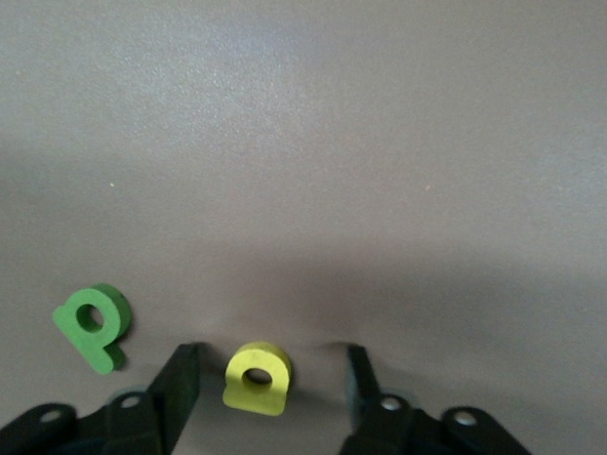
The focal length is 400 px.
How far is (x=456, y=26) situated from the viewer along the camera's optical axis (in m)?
0.142

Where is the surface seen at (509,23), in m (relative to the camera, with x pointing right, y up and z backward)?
(0.074, 0.074, -0.141)

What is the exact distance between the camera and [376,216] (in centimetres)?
15.0

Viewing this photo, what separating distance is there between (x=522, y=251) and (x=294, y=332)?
0.091 meters

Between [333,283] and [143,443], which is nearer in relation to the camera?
[143,443]

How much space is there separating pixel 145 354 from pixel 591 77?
19.9 centimetres

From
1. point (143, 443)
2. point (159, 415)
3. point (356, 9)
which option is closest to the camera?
point (143, 443)

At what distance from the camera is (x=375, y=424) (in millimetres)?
105

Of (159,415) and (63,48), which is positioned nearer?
(159,415)

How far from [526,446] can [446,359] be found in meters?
0.047

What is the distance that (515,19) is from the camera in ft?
0.461

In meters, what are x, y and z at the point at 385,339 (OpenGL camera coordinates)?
(0.031, -0.043, -0.154)

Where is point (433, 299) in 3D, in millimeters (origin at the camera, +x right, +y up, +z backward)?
(49, -28, -151)

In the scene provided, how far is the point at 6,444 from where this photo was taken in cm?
9.6

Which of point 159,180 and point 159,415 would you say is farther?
point 159,180

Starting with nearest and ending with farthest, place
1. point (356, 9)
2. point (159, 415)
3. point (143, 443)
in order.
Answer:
point (143, 443), point (159, 415), point (356, 9)

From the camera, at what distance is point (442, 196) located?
0.484ft

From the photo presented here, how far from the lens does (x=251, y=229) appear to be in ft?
0.501

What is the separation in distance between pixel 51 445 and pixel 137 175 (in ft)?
0.304

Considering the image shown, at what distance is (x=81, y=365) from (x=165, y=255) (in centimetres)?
5.9

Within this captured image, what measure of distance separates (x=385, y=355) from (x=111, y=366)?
0.107 meters

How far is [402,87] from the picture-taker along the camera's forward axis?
145 mm

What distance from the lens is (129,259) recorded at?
6.17 inches
